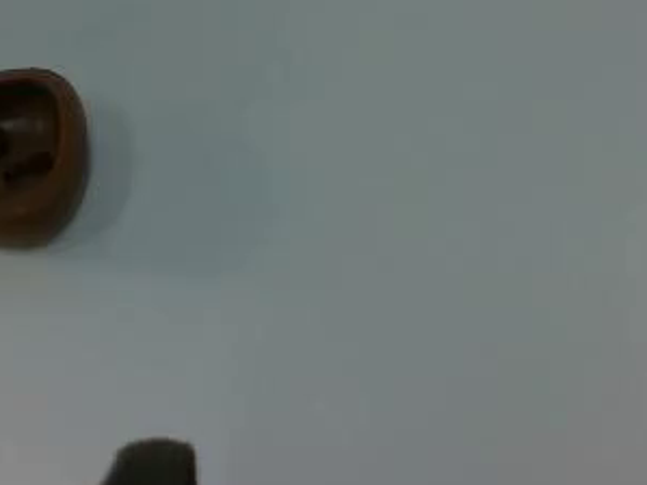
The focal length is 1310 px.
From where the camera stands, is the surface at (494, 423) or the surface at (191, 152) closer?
the surface at (494, 423)
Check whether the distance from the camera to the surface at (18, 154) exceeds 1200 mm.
no
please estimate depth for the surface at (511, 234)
approximately 486 mm
